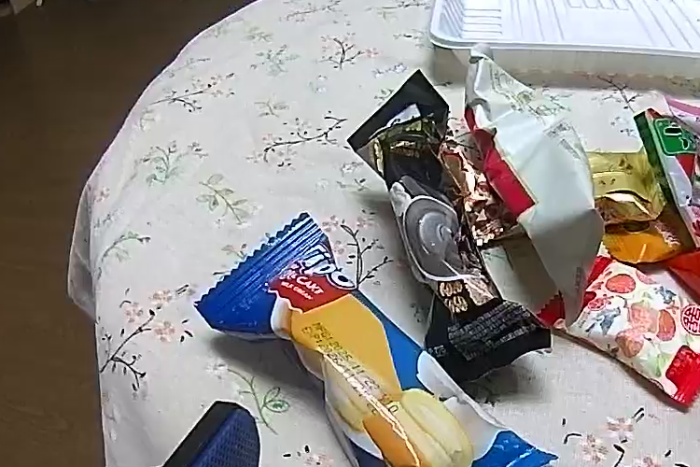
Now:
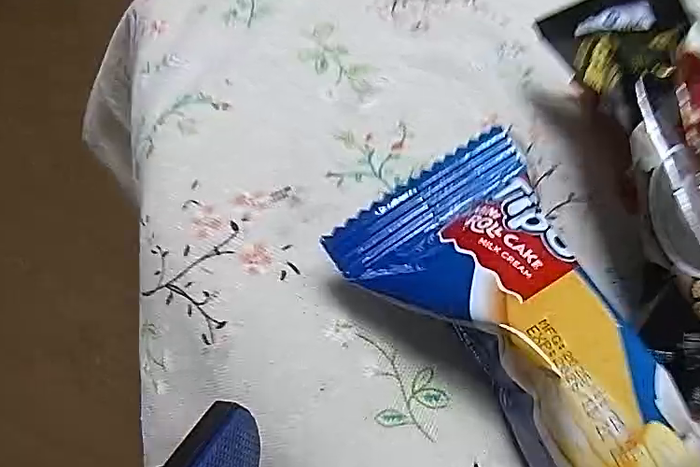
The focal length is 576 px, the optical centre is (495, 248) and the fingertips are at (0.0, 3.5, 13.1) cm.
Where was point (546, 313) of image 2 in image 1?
[320, 319]
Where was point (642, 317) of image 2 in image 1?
[428, 325]
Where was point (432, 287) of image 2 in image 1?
[254, 317]
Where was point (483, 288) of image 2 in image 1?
[279, 309]
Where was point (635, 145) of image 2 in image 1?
[393, 202]
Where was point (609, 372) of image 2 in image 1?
[370, 353]
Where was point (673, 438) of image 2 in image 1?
[432, 400]
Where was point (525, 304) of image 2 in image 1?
[303, 314]
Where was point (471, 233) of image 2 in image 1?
[279, 280]
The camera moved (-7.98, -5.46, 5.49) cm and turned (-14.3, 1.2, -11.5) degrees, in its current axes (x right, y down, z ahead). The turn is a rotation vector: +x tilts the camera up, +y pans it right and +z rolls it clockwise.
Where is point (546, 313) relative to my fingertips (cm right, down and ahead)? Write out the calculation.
In image 1: (320, 319)
Lens distortion: small
Without the rotation = (320, 319) rotated by (14.3, -1.2, 11.5) degrees = (309, 137)
Parallax in x = 309 - 546 = -237 px
Pixels from centre = 309 - 495 = -186 px
Depth = (focal length · move right - pixels from centre · move ahead) / parallax = (576 · (-7.98) - (-186) · 5.49) / (-237) = (-4596.48 - (-1021.14)) / (-237) = -3575.34 / (-237) = 15.1 cm
Right of the camera = (x - centre x) · depth / focal length = (546 - 495) · 15.1 / 576 = 1.3 cm
Down from the camera = (y - centre y) · depth / focal length = (313 - 248) · 15.1 / 576 = 1.7 cm
Offset = (right, down, depth) - fingertips = (1.3, 1.7, 15.1) - (0.0, 3.5, 13.1) = (1.3, -1.8, 2.0) cm
Between the fingers? no
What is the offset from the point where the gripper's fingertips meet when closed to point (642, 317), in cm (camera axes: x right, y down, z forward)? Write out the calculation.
In image 1: (428, 325)
Lens distortion: small
Without the rotation = (428, 325) rotated by (14.3, -1.2, 11.5) degrees = (416, 165)
Parallax in x = 416 - 642 = -226 px
Pixels from centre = 416 - 495 = -79 px
Depth = (focal length · move right - pixels from centre · move ahead) / parallax = (576 · (-7.98) - (-79) · 5.49) / (-226) = (-4596.48 - (-433.71)) / (-226) = -4162.77 / (-226) = 18.4 cm
Right of the camera ≈ 4.9 cm
Down from the camera ≈ 2.3 cm
Offset = (right, down, depth) - fingertips = (4.9, 2.3, 18.4) - (0.0, 3.5, 13.1) = (4.9, -1.2, 5.3) cm
Between the fingers? no
